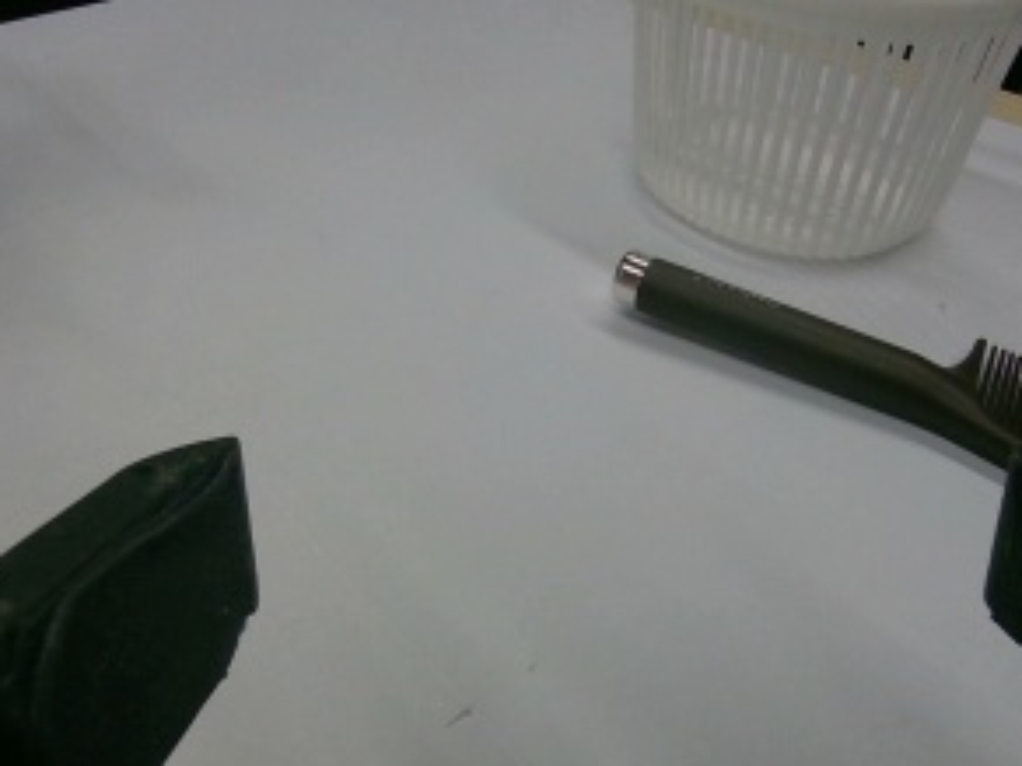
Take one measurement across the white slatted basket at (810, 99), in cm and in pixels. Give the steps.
Real span ≈ 11.9 cm
Edge pixels: (638, 129), (978, 129)
Span in pixels = 978 - 638 = 340 px
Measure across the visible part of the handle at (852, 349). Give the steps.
Real span ≈ 11.5 cm
Edge pixels: (630, 256), (978, 403)
Span in pixels = √((978 - 630)² + (403 - 256)²) = 378 px
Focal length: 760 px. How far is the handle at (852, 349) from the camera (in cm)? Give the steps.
Depth = focal length × real span / span in pixels = 760 × 11.5 / 378 = 23.1 cm
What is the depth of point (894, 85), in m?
0.23
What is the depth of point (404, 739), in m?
0.16
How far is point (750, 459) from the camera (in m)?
0.22
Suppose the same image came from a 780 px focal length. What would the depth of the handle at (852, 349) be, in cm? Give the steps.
Depth = focal length × real span / span in pixels = 780 × 11.5 / 378 = 23.7 cm
